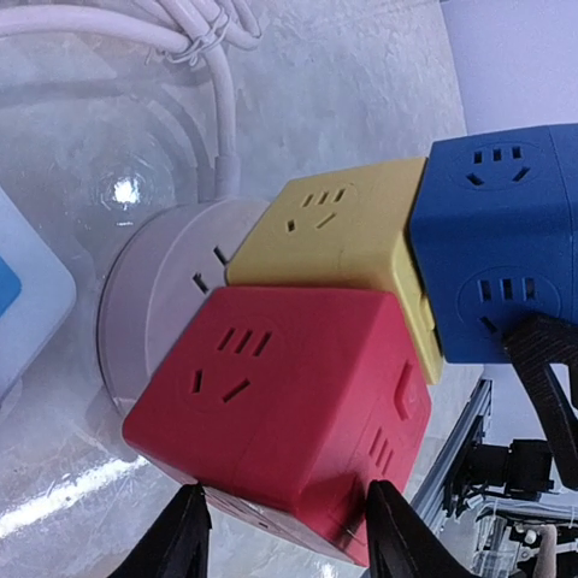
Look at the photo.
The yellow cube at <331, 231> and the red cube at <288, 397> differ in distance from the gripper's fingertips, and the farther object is the yellow cube.
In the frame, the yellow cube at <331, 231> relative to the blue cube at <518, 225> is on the left.
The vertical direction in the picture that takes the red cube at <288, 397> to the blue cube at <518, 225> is up.
